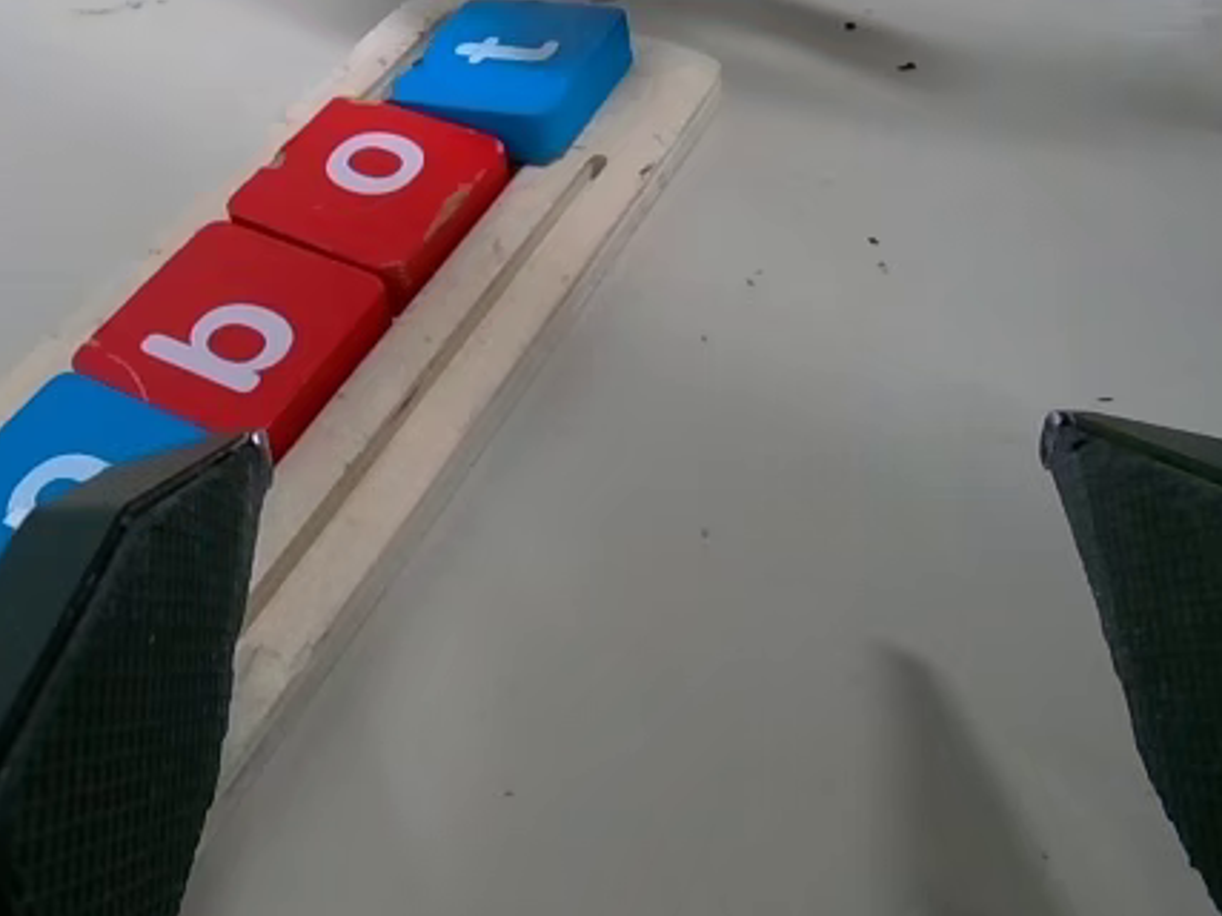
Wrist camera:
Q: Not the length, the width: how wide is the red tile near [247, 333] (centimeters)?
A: I'd say 3.0 cm.
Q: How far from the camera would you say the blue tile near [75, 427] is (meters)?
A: 0.132 m or so.
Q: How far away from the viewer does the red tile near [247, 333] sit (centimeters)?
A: Somewhere near 14.3 cm.
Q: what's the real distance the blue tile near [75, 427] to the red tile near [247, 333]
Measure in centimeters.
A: Looks like 2.4 cm.
